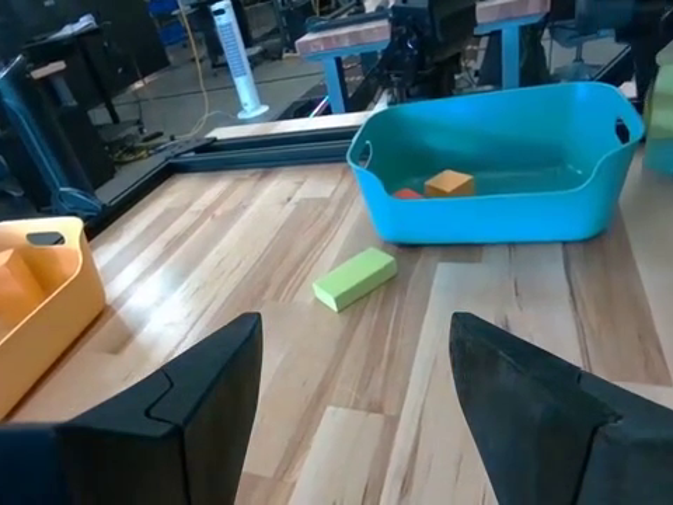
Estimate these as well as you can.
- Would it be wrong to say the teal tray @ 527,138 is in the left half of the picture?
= yes
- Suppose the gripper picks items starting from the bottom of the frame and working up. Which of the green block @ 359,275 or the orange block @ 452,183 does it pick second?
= the orange block
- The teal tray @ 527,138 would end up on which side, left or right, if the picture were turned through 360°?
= right
